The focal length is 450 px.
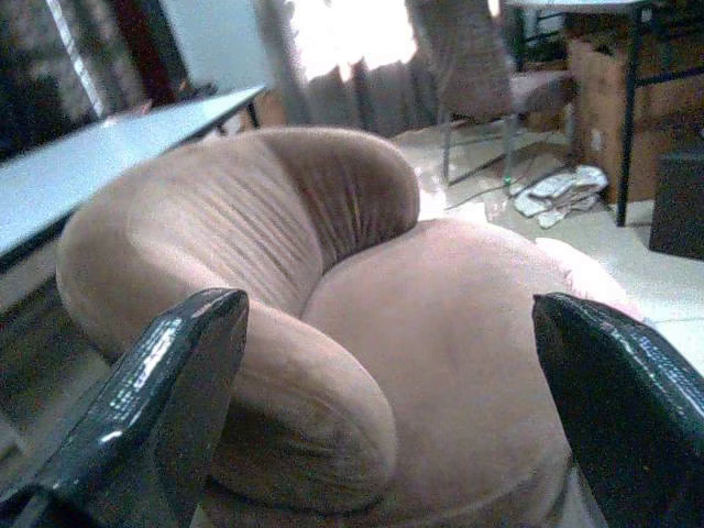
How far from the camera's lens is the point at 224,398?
9.4cm

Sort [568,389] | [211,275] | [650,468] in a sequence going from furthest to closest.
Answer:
[211,275], [568,389], [650,468]

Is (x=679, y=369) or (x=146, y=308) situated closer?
(x=679, y=369)

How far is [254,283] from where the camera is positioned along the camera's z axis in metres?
0.727

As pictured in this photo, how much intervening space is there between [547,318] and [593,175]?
1742 millimetres

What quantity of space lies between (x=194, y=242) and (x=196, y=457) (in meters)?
0.616

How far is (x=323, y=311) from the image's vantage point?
85.2cm

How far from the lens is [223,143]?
892mm

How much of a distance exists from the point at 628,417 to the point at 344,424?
0.419 metres

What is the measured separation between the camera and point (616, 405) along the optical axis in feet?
0.238

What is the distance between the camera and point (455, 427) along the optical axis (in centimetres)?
57.0

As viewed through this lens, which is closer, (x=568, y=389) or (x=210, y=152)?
(x=568, y=389)

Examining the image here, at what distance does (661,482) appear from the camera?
62mm

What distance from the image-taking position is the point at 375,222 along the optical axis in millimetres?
1026

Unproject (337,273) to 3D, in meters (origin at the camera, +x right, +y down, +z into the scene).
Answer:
(-0.038, 0.023, 0.959)

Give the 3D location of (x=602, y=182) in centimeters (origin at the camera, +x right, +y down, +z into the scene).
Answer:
(86.8, -28.3, 157.7)

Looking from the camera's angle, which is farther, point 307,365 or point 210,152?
point 210,152

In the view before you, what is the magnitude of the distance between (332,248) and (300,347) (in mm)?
539

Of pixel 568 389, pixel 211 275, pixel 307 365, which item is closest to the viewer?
pixel 568 389

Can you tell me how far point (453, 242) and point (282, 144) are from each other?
412 mm

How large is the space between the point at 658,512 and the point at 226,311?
76 mm

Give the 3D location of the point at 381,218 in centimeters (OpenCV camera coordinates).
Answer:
(5.9, -10.0, 102.6)

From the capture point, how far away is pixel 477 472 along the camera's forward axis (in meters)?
0.536
